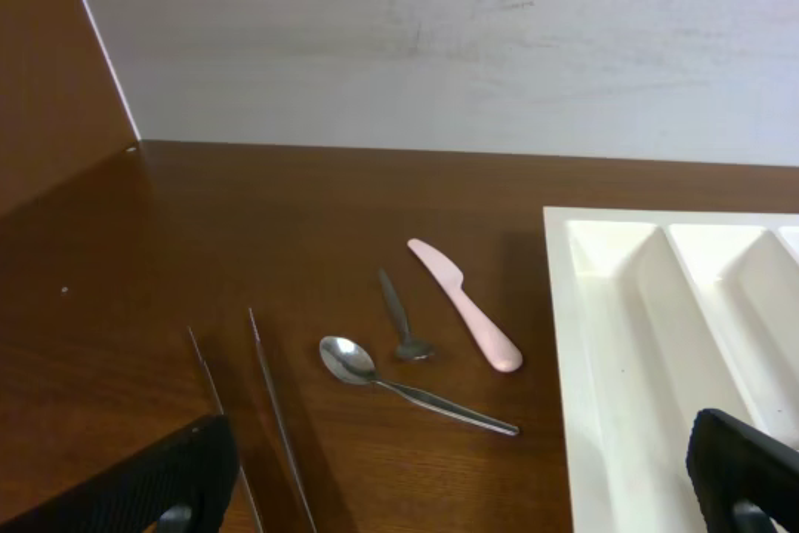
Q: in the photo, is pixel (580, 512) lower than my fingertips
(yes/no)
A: yes
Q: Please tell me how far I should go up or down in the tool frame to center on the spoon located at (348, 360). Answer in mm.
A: down: 129 mm
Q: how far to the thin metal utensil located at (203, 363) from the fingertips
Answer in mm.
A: 297 mm
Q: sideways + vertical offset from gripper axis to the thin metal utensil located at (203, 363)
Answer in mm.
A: left: 181 mm, down: 132 mm
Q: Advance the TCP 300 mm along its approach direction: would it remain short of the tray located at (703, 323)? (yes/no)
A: no
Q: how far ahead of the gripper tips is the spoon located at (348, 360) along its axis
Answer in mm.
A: 195 mm
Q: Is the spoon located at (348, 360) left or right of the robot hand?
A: left
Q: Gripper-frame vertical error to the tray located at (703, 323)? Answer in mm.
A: down: 87 mm
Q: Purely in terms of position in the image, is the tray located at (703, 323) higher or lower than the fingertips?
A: higher
